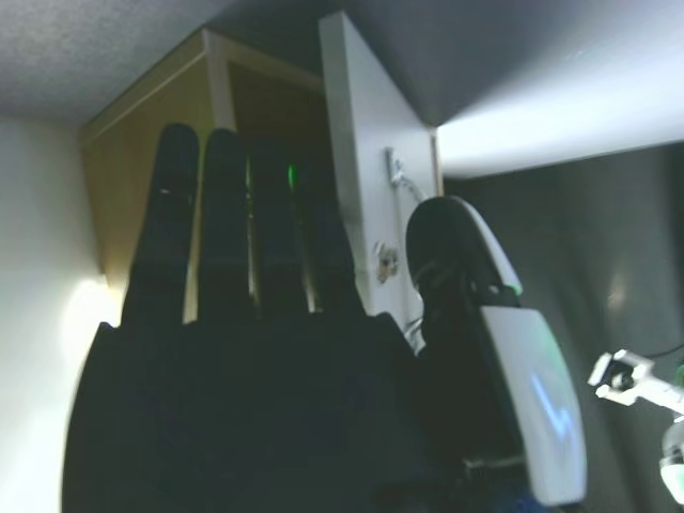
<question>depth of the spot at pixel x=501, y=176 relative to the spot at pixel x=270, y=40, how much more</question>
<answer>61.1 centimetres.</answer>
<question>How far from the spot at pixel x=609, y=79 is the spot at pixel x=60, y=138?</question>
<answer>50.6 centimetres.</answer>
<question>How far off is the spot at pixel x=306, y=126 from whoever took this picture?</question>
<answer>23.9 centimetres.</answer>
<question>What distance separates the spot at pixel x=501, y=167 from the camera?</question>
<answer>75.6 centimetres.</answer>
